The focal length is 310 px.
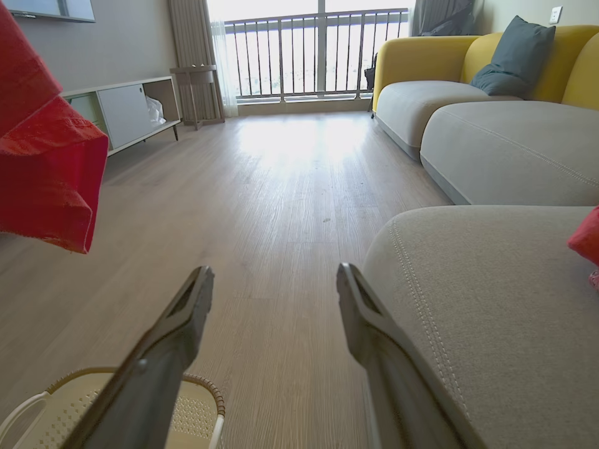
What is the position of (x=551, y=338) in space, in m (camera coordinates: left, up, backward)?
(-0.203, -0.092, -0.260)

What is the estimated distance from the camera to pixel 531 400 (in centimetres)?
22.5

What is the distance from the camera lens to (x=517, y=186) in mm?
809

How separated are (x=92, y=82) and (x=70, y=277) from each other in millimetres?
1576

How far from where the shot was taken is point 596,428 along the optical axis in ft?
0.653

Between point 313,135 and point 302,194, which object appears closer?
point 302,194

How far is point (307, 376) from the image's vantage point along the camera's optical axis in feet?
2.083

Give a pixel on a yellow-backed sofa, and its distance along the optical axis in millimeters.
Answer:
(539, 137), 833 millimeters

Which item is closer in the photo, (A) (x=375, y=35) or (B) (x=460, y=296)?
(B) (x=460, y=296)

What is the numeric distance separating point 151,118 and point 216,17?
1.546 meters

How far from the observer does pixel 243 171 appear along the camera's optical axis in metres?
1.752

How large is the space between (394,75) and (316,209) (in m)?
1.639

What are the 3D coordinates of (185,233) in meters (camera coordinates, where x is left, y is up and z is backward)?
(0.440, -0.035, -1.157)

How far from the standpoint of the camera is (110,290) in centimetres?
87.4

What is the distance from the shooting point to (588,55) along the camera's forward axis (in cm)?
116.4

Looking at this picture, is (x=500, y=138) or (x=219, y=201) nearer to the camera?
(x=500, y=138)

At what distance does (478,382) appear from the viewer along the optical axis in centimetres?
24.9

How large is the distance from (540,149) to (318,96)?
2.869 meters
